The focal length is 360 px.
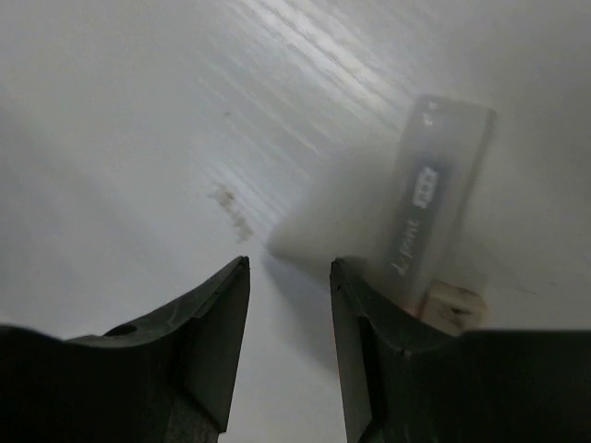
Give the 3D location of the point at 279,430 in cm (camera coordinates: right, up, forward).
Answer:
(-1.3, -11.4, 19.4)

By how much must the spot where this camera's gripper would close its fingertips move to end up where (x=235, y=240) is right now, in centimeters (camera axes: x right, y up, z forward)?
(-2.4, 0.9, 1.4)

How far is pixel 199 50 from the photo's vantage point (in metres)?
0.140

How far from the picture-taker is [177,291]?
186 millimetres

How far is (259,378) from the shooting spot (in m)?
0.186

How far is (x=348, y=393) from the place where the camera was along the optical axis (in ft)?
0.316

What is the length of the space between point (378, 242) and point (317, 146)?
0.043m

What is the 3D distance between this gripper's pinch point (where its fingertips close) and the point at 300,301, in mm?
22

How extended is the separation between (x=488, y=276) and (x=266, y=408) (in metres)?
0.133

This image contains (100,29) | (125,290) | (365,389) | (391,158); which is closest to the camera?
(365,389)

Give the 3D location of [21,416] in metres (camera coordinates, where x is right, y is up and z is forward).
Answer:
(-0.028, -0.020, 0.036)

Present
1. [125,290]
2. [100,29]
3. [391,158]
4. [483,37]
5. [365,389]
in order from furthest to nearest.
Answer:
[125,290], [100,29], [391,158], [483,37], [365,389]

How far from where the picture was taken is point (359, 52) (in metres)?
0.121

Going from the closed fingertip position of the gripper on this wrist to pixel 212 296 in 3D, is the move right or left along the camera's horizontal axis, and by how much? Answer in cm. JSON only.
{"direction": "left", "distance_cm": 1.9}

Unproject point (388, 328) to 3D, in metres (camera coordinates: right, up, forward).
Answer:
(0.018, -0.024, 0.078)

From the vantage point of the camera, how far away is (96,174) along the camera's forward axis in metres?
0.179

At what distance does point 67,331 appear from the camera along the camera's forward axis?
0.231m

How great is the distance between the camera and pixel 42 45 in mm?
165

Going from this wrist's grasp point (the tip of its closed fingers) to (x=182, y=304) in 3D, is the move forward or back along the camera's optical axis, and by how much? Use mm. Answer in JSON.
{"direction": "back", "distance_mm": 54}

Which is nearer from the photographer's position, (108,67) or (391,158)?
(391,158)

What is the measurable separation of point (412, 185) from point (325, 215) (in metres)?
0.036

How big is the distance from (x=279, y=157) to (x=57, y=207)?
5.40 inches

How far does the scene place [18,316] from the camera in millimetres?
245

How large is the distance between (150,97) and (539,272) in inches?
6.53

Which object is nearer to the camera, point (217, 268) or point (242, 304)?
point (242, 304)

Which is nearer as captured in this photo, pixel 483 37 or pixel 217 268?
pixel 483 37
